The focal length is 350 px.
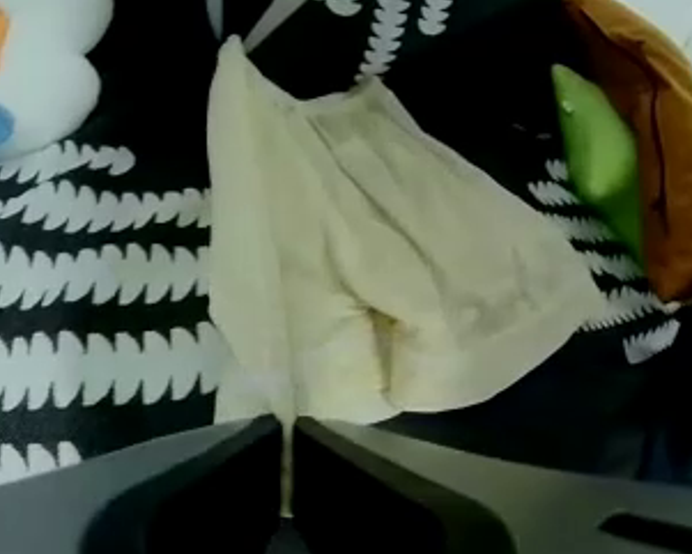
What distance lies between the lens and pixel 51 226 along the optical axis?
0.195 m

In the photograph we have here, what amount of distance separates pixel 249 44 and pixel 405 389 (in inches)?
13.60

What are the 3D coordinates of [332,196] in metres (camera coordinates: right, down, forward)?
(-0.012, -0.074, 0.312)

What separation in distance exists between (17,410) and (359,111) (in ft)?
1.482

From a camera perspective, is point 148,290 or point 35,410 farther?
point 148,290

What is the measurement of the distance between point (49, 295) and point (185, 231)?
0.361 ft

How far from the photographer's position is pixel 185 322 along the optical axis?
0.693ft

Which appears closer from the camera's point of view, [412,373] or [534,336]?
[412,373]

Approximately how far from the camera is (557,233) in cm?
37.1

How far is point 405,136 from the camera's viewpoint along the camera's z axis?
408 millimetres

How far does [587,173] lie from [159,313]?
561mm

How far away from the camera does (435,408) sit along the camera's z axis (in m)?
0.248

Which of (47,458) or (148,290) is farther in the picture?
(148,290)

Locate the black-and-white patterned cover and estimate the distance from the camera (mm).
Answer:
(5,274), 162 mm

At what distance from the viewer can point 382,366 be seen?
0.247 meters

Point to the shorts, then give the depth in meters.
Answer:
[373, 251], 0.287 meters

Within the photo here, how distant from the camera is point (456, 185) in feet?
1.245

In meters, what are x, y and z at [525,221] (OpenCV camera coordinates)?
(0.195, -0.056, 0.363)

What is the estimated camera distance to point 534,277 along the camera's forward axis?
1.084 ft
